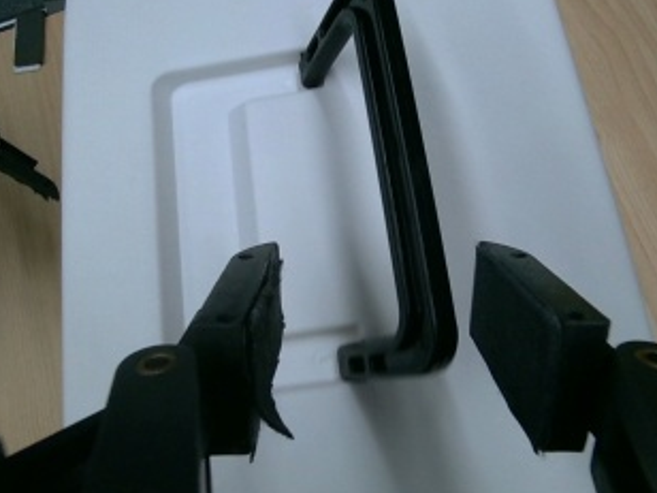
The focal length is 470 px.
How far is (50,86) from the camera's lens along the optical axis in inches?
13.16

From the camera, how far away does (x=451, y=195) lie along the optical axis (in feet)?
0.576

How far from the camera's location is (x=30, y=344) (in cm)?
29.5

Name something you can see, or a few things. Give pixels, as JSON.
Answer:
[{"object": "black carrying handle", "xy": [399, 193]}]

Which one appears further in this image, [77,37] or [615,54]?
[615,54]

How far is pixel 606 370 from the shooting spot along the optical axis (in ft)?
0.223

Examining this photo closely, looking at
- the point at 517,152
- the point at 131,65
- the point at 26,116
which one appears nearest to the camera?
the point at 517,152

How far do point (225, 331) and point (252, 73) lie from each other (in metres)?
0.159

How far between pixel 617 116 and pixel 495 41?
154 mm

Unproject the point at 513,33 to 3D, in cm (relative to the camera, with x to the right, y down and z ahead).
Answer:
(7.6, -8.8, 18.8)

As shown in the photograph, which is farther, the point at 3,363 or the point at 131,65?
the point at 3,363

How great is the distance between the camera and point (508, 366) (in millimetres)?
83

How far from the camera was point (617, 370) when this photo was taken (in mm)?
64

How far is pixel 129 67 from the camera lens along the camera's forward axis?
206mm

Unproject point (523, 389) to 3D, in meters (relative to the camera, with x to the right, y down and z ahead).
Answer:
(0.033, 0.024, 0.078)

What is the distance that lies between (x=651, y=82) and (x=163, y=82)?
0.296m

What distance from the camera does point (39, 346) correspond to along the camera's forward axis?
0.294m

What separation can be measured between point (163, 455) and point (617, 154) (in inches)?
12.46
